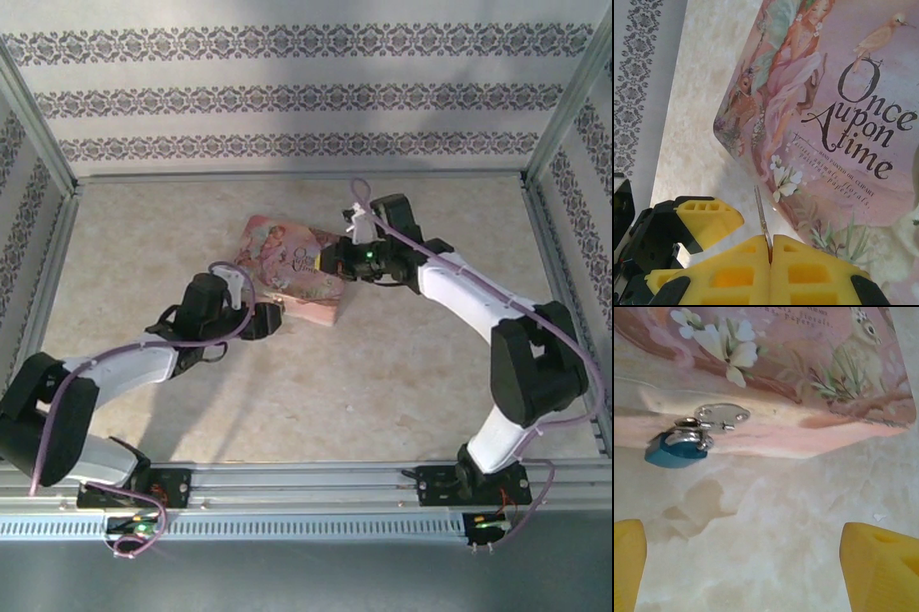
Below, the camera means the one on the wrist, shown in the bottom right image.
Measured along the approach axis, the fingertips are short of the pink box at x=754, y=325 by 0.068 metres.
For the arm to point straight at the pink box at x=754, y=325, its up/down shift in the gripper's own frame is 0.051 metres up.
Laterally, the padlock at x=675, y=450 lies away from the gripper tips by 0.031 metres to the left.
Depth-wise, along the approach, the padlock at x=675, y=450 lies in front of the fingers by 0.054 metres.
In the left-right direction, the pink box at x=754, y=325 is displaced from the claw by 0.004 metres to the right.
